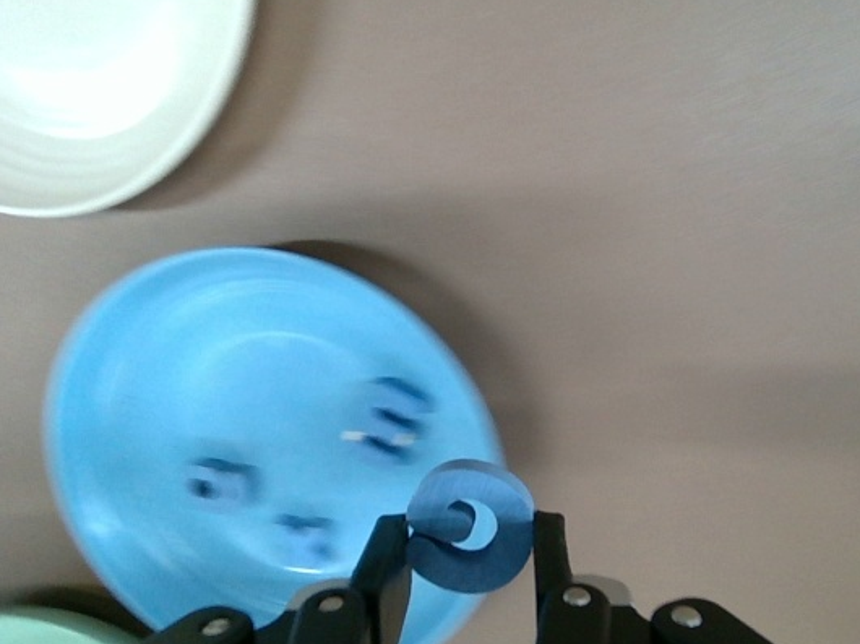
**For a two-finger grasp, how wide is the blue curled letter?**
approximately 1.1 inches

**Does the blue plate at column 252, row 404 or the blue curled letter sit farther from the camera?**
the blue plate

**Tell me the distance from the viewpoint to the cream plate at column 119, row 28.**
approximately 9.7 inches

